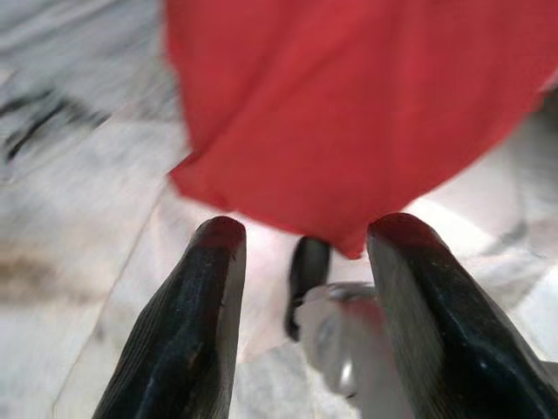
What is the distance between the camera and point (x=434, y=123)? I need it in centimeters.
approx. 29 cm
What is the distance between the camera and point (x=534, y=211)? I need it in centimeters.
approx. 62 cm
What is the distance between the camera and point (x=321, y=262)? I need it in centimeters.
approx. 60 cm
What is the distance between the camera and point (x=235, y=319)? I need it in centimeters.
approx. 8 cm
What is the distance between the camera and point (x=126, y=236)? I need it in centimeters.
approx. 64 cm
